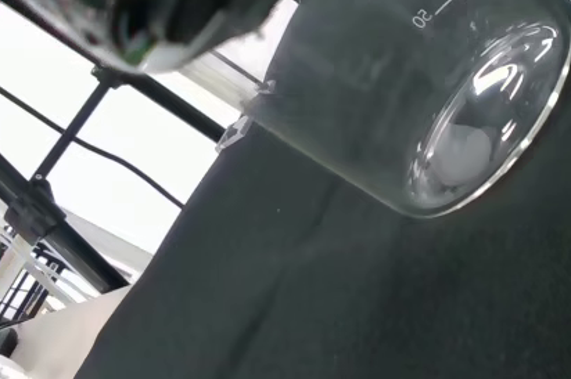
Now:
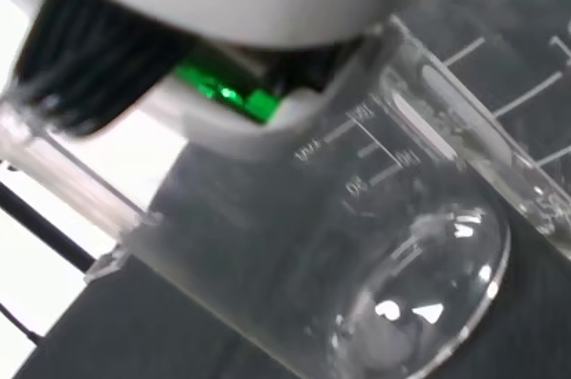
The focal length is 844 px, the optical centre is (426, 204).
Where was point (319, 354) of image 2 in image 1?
[401, 181]
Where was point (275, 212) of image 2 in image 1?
[343, 46]
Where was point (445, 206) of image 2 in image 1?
[509, 25]
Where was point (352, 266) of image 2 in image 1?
[426, 96]
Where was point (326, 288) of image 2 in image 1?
[401, 119]
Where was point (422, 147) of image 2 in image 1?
out of view
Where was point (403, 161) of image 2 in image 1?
out of view
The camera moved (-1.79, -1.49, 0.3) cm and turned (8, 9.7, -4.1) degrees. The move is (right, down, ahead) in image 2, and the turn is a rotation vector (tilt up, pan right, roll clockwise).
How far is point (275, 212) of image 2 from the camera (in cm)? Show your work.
In image 1: (343, 46)
Lens distortion: small
Corrected for the turn = (343, 46) rotated by (-8, -9.7, 4.1) degrees = (205, 152)
Parallax in x = 205 - 275 = -70 px
Pixels from centre = 205 - 426 = -221 px
Depth = (focal length · move right - pixels from centre · move ahead) / parallax = (844 · (-1.79) - (-221) · 0.3) / (-70) = (-1510.76 - (-66.3)) / (-70) = -1444.46 / (-70) = 20.6 cm
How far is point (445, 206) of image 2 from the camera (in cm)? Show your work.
In image 1: (509, 25)
Lens distortion: small
Corrected for the turn = (509, 25) rotated by (-8, -9.7, 4.1) degrees = (374, 147)
Parallax in x = 374 - 445 = -71 px
Pixels from centre = 374 - 426 = -52 px
Depth = (focal length · move right - pixels from centre · move ahead) / parallax = (844 · (-1.79) - (-52) · 0.3) / (-71) = (-1510.76 - (-15.6)) / (-71) = -1495.16 / (-71) = 21.1 cm
